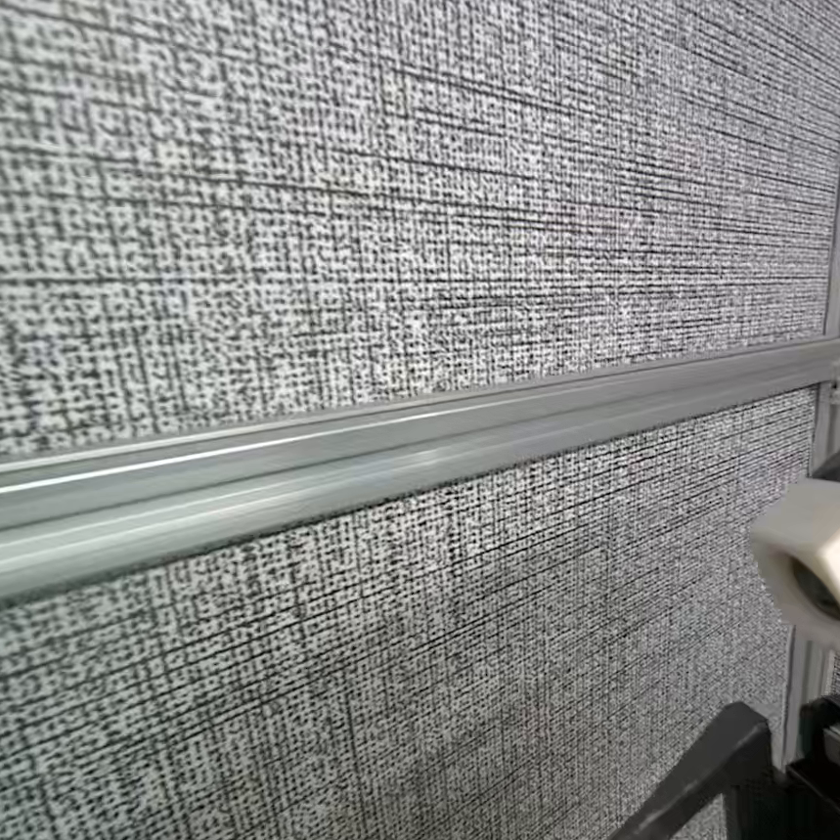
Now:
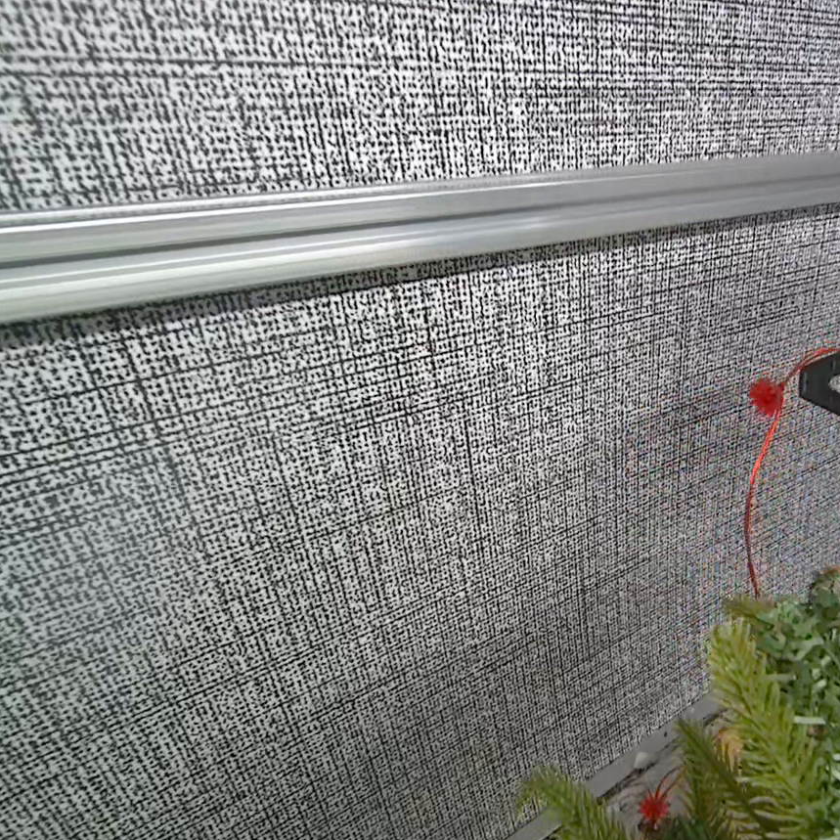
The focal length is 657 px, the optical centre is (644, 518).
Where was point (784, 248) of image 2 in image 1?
[706, 442]
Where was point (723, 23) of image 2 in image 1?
[639, 230]
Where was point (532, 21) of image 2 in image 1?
[434, 228]
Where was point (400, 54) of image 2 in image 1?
[263, 265]
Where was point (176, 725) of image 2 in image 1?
out of view
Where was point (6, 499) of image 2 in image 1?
out of view
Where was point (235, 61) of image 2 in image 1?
[4, 278]
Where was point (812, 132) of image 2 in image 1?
[727, 330]
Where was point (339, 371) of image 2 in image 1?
[159, 667]
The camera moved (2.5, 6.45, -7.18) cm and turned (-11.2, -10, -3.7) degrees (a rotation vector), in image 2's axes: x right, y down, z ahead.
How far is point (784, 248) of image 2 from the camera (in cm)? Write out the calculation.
In image 1: (706, 442)
Lens distortion: small, but non-square pixels can throw off triangulation
Depth ≈ 54.3 cm
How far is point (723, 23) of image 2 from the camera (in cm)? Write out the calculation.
In image 1: (639, 230)
Lens distortion: small, but non-square pixels can throw off triangulation
Depth ≈ 42.2 cm
